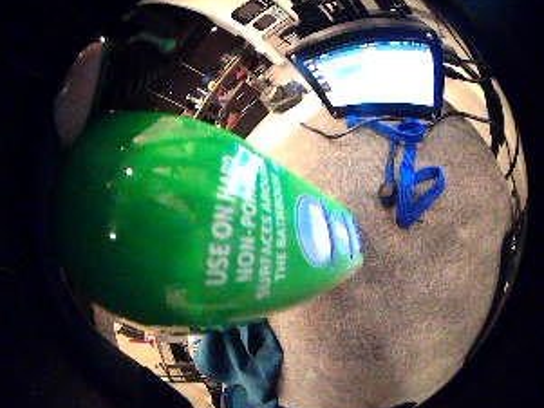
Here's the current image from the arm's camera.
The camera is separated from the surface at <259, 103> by 123 cm.
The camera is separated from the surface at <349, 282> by 9 cm.
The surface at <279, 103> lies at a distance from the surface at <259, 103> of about 29 cm.
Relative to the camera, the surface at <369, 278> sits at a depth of 8 cm.
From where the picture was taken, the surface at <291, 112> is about 104 cm away.
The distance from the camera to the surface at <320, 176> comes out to 14 cm.
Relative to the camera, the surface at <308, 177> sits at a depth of 16 cm.
